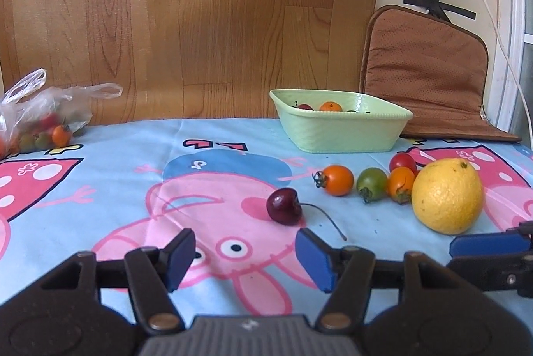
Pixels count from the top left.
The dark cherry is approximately 0.025 meters in width.
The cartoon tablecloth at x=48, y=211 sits 0.218 meters from the camera.
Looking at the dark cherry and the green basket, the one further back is the green basket.
